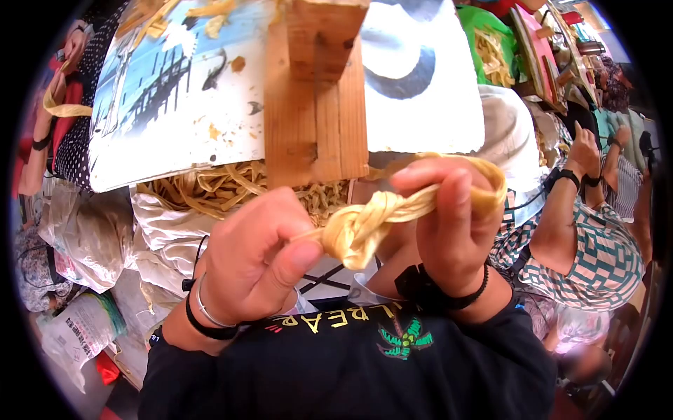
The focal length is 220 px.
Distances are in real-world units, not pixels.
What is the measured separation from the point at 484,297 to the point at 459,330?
0.048 m

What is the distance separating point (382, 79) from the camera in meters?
0.195

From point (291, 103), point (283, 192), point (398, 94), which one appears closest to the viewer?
point (283, 192)

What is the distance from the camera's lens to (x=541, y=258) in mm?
285

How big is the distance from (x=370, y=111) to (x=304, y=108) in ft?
0.254

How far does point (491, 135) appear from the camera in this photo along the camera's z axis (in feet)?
1.048

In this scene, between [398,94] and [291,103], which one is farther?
[398,94]

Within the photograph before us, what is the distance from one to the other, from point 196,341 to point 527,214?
2.134 feet

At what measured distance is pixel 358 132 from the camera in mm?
171

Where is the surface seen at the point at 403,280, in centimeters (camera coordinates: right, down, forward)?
(7.0, 7.1, 22.3)

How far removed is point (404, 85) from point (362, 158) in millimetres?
113

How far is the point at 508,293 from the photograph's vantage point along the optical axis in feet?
0.724

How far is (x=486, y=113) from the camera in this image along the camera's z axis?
0.302 meters

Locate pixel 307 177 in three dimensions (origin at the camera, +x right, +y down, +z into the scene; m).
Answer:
(-0.027, -0.032, 0.174)

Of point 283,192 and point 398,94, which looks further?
point 398,94

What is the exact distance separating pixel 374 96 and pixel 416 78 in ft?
0.200

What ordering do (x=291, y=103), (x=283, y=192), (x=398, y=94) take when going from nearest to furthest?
(x=283, y=192) → (x=291, y=103) → (x=398, y=94)

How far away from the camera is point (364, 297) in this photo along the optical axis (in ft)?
1.233

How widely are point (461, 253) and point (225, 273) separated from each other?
0.145m

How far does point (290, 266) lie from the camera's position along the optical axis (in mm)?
112

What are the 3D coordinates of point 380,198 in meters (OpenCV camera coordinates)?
(0.021, -0.009, 0.109)

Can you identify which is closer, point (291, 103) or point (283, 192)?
point (283, 192)

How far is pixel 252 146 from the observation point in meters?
0.190
